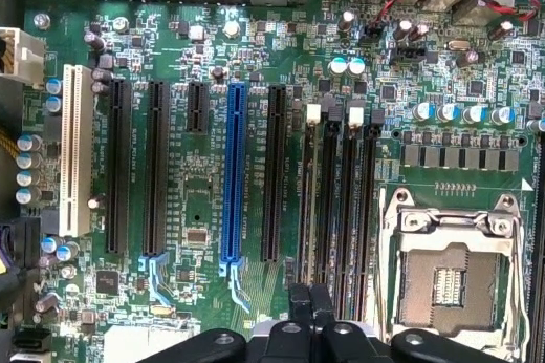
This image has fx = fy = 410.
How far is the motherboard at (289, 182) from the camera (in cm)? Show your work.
Physical size ≈ 27.0 cm
Endpoints: (18, 198), (538, 168)
Size in pixels = sqrt((538 - 18)^2 + (198 - 168)^2) = 521 px
Depth = focal length * physical size / size in pixels = 410 * 27.0 / 521 = 21.2 cm
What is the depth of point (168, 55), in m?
0.21
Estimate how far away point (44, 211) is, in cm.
21.5
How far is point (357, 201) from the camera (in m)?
0.21
